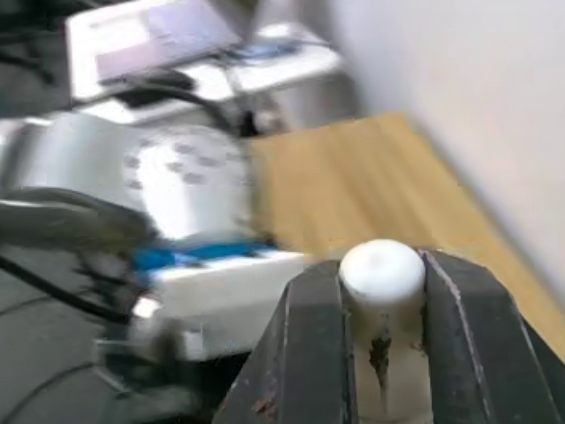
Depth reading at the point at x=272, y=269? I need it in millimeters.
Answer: 217
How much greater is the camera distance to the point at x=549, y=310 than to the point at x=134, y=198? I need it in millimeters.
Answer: 173
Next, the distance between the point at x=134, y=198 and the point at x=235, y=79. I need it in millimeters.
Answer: 585
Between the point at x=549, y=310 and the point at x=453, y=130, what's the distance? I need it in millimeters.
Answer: 210
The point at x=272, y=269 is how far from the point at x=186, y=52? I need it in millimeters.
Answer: 717
